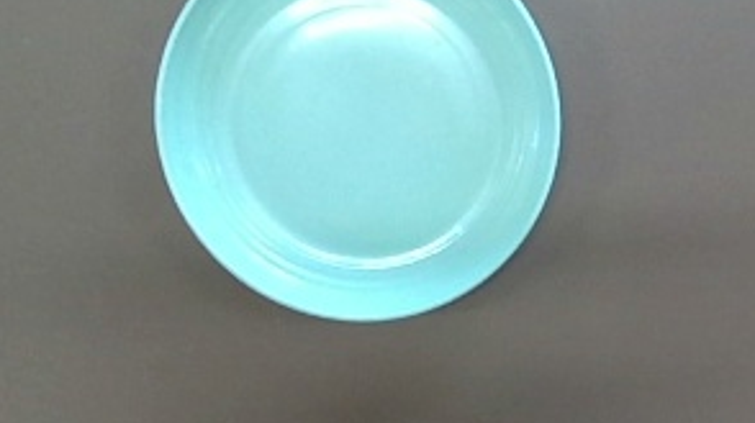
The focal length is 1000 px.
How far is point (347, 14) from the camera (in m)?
0.49
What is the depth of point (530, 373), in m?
0.54
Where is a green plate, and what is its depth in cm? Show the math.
Position in the image: (355, 106)
Opposite edges: (155, 117), (558, 117)
Span in pixels = 558 - 155 = 403 px
True span ≈ 19.6 cm
Depth = focal length · true span / span in pixels = 1000 · 19.6 / 403 = 48.6 cm
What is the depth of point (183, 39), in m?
0.48
